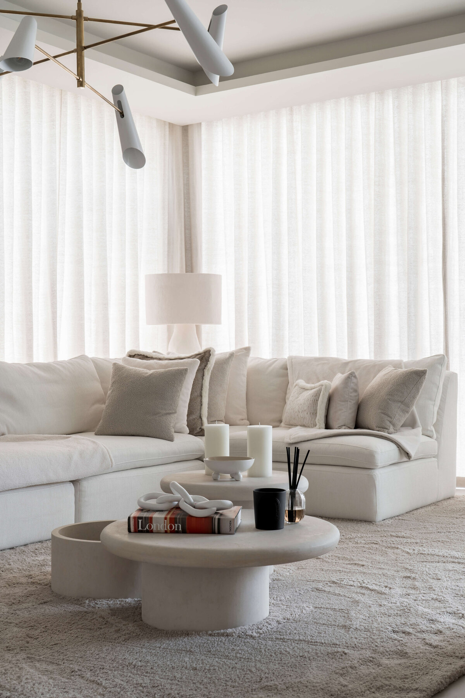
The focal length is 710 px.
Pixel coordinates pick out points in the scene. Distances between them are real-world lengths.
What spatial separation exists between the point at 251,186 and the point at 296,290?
95 cm

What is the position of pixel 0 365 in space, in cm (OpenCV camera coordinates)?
(-126, 9, 384)

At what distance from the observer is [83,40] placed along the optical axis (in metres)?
2.44

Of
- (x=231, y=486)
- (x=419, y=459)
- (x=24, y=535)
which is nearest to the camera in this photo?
(x=231, y=486)

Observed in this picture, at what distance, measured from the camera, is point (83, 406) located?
4.18m

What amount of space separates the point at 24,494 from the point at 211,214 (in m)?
3.44

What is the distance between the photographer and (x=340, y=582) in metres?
2.56

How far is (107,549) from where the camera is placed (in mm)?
2111

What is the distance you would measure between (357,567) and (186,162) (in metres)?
4.21

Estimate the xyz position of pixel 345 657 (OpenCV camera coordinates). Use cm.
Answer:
(30, 82, 188)

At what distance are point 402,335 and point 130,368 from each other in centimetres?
207

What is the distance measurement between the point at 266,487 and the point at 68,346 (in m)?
2.78

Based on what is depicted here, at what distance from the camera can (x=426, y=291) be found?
5.01 metres

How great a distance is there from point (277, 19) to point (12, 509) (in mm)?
3327

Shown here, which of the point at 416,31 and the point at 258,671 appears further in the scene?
the point at 416,31

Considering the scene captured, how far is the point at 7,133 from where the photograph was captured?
15.4 feet

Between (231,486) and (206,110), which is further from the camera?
(206,110)

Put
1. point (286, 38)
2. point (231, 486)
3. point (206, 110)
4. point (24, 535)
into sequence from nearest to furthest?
point (231, 486) → point (24, 535) → point (286, 38) → point (206, 110)

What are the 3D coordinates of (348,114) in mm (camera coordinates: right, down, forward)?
(875, -1760, 5305)

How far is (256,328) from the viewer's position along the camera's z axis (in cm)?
570

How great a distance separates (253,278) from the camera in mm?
5707

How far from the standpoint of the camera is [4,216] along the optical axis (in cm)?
465

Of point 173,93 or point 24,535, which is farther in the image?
point 173,93
